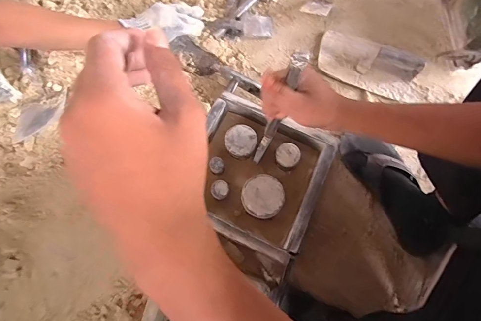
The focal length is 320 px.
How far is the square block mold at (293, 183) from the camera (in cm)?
59.4
